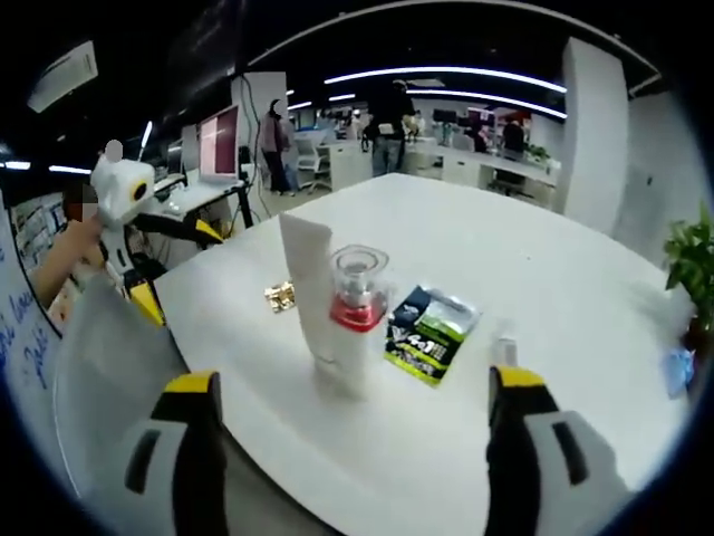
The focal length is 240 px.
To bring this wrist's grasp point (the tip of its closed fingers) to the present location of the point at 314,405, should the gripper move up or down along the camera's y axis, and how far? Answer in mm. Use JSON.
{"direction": "down", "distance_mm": 96}

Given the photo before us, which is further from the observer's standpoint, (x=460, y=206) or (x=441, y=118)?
(x=441, y=118)

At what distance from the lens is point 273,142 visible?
3.028m

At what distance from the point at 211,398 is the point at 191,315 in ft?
1.162

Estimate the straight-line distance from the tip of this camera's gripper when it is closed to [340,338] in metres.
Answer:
0.058

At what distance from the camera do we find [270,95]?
3.441 meters

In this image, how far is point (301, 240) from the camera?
0.564 feet

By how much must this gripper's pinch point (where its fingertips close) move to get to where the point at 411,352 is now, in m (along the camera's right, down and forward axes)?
(0.059, 0.052, 0.146)

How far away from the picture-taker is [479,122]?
11.242 feet

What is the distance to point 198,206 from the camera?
0.494 metres

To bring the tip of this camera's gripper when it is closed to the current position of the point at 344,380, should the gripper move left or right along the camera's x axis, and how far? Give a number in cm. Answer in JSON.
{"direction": "left", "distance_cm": 2.3}

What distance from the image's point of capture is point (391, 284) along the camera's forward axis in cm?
39.5

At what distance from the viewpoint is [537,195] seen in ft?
7.930

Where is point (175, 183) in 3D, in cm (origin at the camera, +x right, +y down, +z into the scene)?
(-106.4, -49.3, 102.4)

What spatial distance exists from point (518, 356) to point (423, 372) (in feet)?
0.463

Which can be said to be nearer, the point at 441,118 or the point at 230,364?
the point at 230,364

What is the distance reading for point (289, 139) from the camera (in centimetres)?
314.1

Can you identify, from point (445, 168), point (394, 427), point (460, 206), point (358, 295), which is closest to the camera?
point (358, 295)

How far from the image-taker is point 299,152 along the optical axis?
10.558 feet

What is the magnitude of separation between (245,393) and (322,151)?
3.405 m

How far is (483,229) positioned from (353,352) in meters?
0.554

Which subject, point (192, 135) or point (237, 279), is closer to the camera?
point (237, 279)

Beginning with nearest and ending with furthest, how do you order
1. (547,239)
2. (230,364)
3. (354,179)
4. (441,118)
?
(230,364), (547,239), (354,179), (441,118)

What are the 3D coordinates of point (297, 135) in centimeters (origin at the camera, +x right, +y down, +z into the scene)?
(-88.1, -200.0, 310.3)

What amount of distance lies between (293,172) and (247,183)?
2.998 m

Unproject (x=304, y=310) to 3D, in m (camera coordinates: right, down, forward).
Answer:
(-0.047, 0.041, 0.210)

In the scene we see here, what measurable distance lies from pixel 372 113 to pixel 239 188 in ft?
6.618
